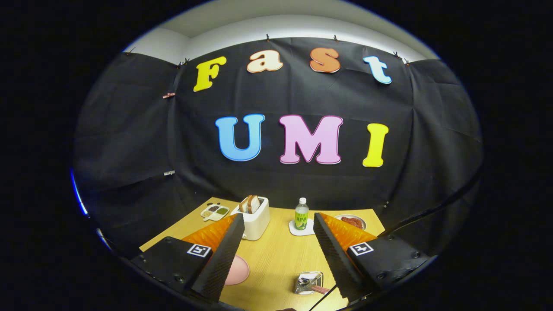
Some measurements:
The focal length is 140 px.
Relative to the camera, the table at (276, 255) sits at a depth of 18 inches.
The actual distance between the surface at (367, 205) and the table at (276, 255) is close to 29 inches.
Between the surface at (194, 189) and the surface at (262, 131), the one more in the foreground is the surface at (262, 131).
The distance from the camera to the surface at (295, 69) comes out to 28 inches.
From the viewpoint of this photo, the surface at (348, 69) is 26 inches away.
